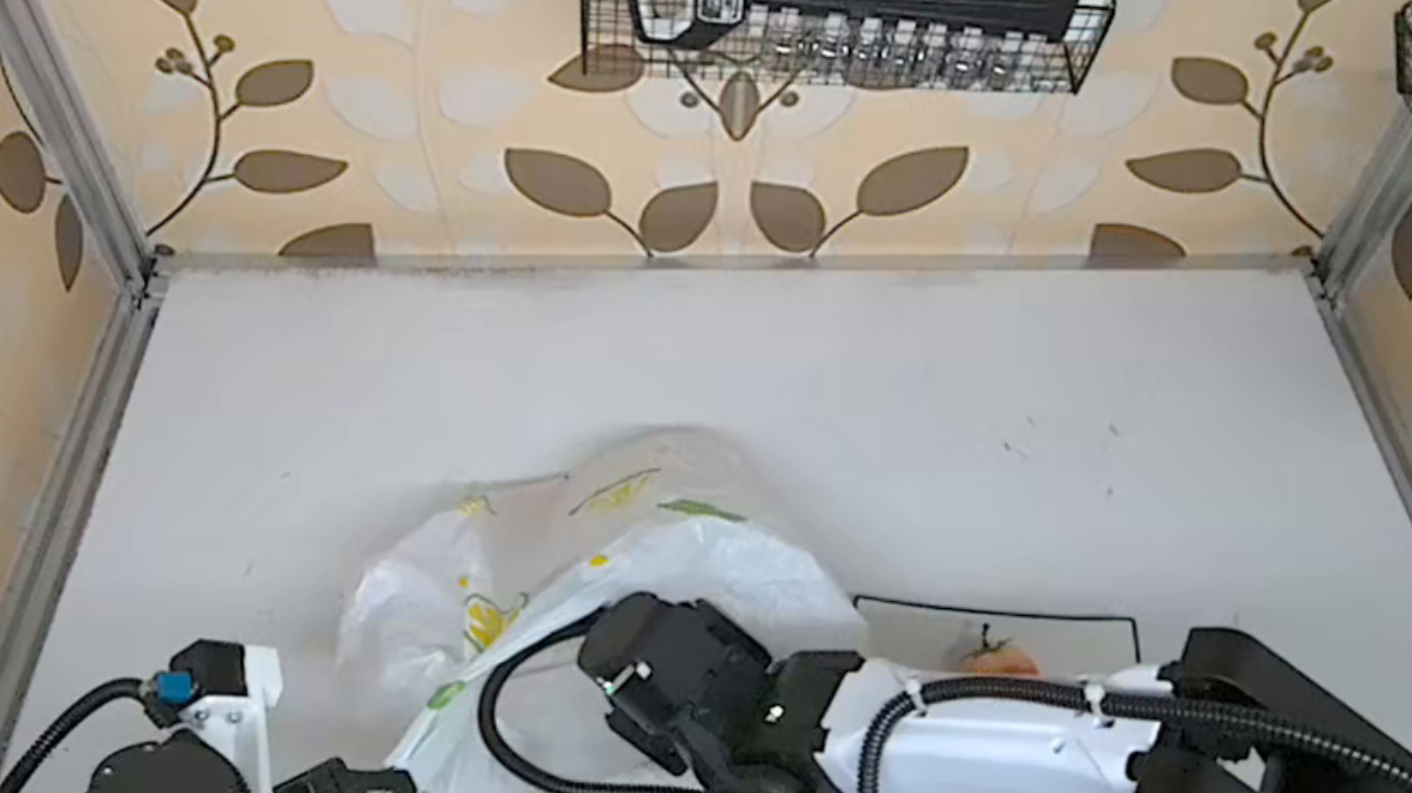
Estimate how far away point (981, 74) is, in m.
0.908
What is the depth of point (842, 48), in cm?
90.1
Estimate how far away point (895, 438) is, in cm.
110.2
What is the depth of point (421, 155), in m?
1.171
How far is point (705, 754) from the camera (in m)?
0.671
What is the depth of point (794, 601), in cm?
82.7
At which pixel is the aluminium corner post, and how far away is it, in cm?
(1387, 187), 117.2 cm
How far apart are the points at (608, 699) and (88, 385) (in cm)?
75.1
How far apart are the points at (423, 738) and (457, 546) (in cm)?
18.9
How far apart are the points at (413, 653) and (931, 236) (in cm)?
69.4
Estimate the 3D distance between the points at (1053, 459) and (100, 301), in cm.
92.3
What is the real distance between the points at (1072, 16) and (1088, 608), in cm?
44.3
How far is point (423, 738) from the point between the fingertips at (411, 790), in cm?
2.8
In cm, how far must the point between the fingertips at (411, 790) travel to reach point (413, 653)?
11.8
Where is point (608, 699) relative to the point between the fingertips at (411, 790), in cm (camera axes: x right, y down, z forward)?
10.8, -5.1, -0.3
